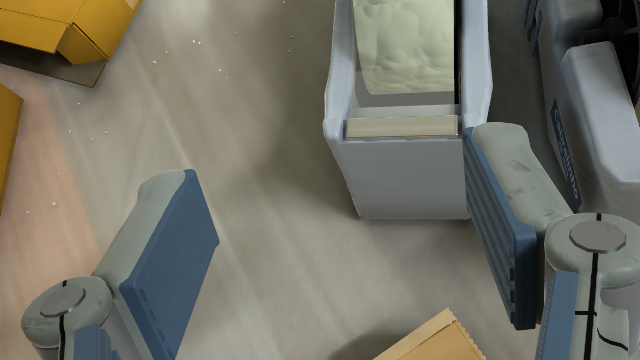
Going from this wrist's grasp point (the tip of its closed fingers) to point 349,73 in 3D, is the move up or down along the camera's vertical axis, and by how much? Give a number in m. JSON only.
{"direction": "up", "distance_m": 0.063}

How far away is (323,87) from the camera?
394 millimetres

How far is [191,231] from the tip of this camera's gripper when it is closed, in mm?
32

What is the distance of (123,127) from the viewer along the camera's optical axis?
16.54 inches

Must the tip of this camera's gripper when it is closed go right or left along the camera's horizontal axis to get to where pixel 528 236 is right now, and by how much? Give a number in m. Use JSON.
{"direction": "right", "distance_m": 0.031}

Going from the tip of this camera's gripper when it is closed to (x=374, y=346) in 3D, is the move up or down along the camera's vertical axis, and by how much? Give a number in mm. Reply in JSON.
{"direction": "down", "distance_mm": 90}

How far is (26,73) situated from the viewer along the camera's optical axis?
1.522 ft

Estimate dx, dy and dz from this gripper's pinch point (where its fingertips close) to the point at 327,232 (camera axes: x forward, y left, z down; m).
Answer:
(0.226, -0.002, 0.027)

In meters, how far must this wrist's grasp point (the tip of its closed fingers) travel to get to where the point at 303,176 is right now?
0.245

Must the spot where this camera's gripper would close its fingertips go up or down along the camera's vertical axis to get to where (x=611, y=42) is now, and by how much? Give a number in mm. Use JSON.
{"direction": "up", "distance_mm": 74}

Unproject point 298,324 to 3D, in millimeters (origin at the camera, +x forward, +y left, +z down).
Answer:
(336, 13, 88)

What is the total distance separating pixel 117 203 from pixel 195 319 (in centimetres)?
10.7

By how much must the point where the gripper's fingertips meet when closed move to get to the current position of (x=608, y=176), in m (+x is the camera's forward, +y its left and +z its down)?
(0.114, -0.123, -0.008)

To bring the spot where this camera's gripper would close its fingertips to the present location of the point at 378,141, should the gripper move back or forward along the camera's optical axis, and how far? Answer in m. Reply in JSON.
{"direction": "forward", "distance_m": 0.130}

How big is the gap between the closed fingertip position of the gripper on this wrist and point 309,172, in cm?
24.5

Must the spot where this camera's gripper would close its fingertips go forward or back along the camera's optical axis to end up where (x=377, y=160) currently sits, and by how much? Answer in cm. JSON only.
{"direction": "forward", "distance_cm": 14.7}

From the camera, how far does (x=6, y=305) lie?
38.5cm

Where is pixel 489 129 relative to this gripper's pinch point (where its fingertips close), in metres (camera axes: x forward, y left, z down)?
(-0.008, -0.034, -0.018)

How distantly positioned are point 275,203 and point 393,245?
0.084 m

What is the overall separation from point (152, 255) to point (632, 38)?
261 millimetres
